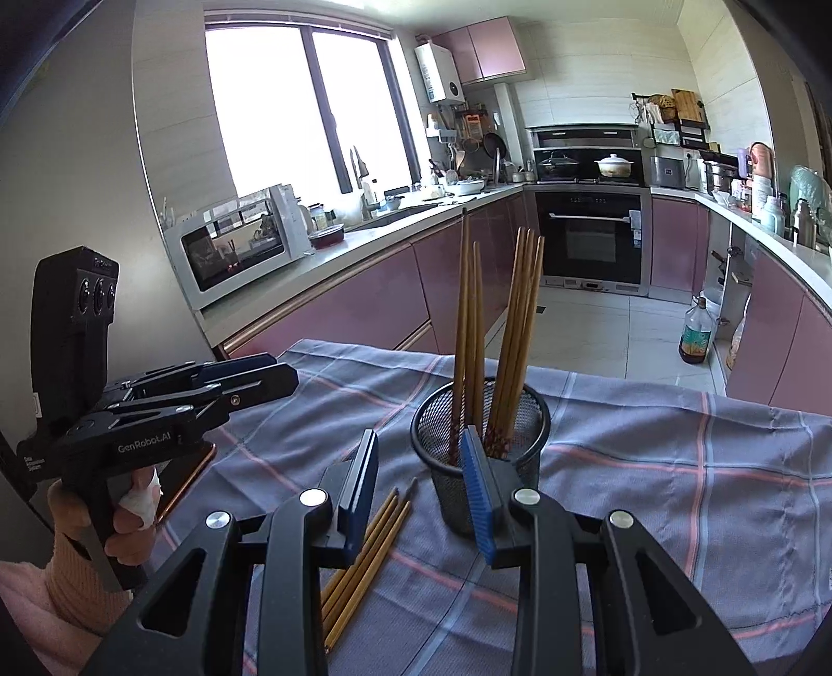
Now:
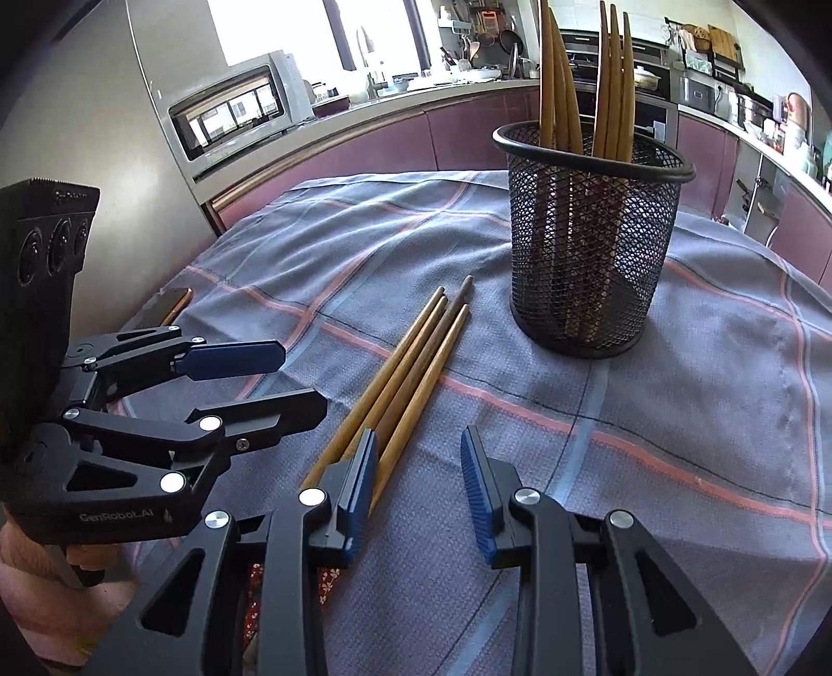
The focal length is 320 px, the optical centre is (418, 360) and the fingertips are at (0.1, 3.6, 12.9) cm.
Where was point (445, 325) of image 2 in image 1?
[394, 517]
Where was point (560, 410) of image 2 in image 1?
[457, 575]
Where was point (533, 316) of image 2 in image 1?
[449, 511]
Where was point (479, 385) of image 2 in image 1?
[412, 558]
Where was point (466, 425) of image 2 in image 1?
[403, 580]
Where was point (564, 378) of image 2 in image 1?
[461, 557]
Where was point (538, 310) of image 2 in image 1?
[452, 506]
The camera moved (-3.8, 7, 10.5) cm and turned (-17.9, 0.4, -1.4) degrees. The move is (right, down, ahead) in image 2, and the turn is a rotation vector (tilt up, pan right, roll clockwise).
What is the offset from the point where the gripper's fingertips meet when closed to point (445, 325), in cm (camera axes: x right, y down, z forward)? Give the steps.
In image 1: (394, 517)
Lens distortion: too large to triangulate
Depth by eye: about 17.2 cm
Right of the camera = (x - centre x) * depth / focal length = (445 - 418) * 17.2 / 320 = 1.5 cm
Down from the camera = (y - centre y) * depth / focal length = (325 - 360) * 17.2 / 320 = -1.9 cm
Offset = (right, down, depth) - fingertips = (1.5, -1.9, 17.2) - (0.1, 3.6, 12.9) = (1.4, -5.5, 4.3) cm
Between the fingers? no
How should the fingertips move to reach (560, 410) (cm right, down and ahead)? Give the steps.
In image 1: (457, 575)
Lens distortion: significant, but it mostly cancels in the depth
Without the rotation = (457, 575) rotated by (17.9, -0.4, 1.4) degrees = (446, 452)
Parallax in x = 446 - 560 = -114 px
Pixels from centre = 446 - 418 = 28 px
Depth = (focal length * move right - pixels from centre * move ahead) / parallax = (320 * (-3.8) - 28 * 10.5) / (-114) = (-1216 - 294) / (-114) = -1510 / (-114) = 13.2 cm
Right of the camera: about 6.4 cm
Down from the camera: about 2.3 cm
Offset = (right, down, depth) - fingertips = (6.4, 2.3, 13.2) - (0.1, 3.6, 12.9) = (6.3, -1.3, 0.3) cm
Between the fingers? no
